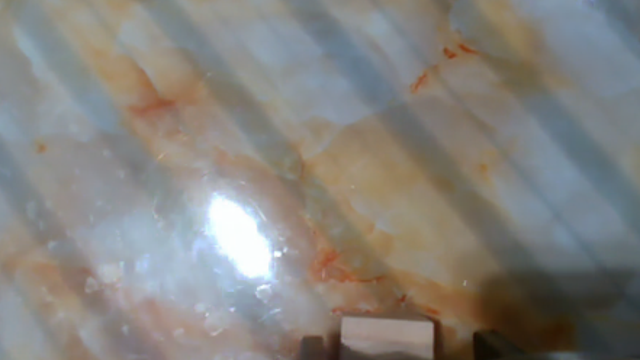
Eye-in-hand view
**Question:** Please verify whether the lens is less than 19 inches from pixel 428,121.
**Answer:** yes

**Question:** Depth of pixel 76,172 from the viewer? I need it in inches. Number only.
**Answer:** 10.1

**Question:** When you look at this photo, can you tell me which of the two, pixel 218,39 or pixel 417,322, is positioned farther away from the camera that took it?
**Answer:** pixel 218,39

